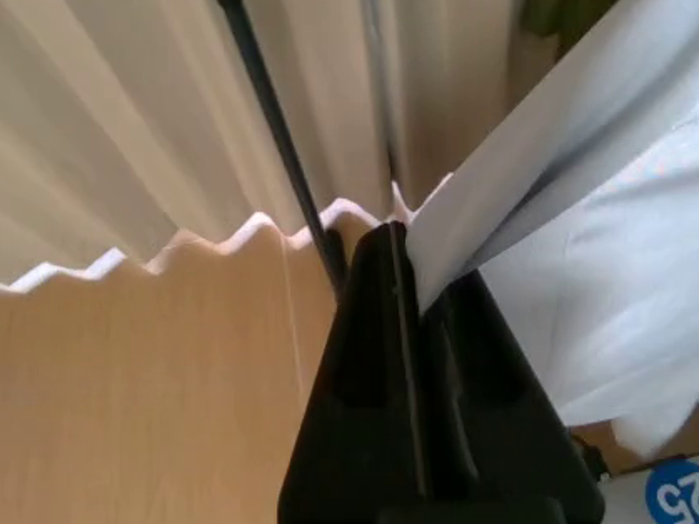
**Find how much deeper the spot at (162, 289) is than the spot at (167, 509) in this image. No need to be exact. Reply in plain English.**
The spot at (162, 289) is 20 cm farther back.

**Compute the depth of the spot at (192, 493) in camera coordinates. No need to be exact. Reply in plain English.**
110 cm, roughly.

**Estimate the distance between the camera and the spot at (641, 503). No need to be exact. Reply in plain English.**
Roughly 70 cm from the viewpoint.

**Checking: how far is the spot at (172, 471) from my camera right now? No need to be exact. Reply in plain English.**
Its depth is about 113 cm.

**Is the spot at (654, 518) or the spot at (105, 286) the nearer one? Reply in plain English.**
Should be the spot at (654, 518).

